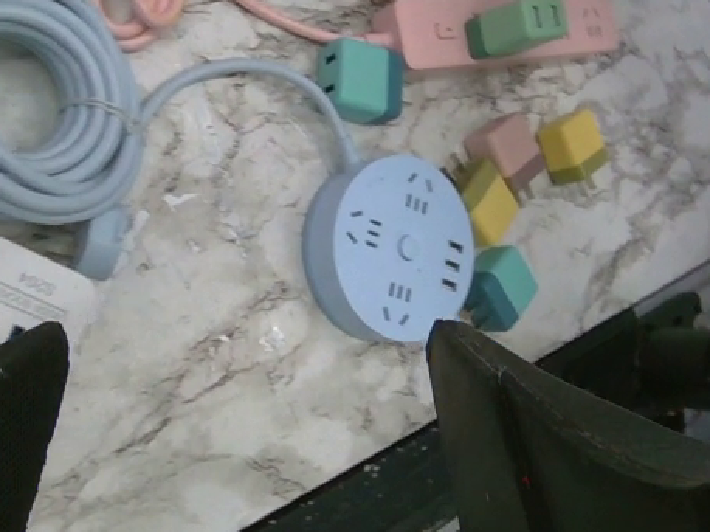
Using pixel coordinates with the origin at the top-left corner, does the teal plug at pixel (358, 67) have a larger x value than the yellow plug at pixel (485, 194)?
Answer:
no
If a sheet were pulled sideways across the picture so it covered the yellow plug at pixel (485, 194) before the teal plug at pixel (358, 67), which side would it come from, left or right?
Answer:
right
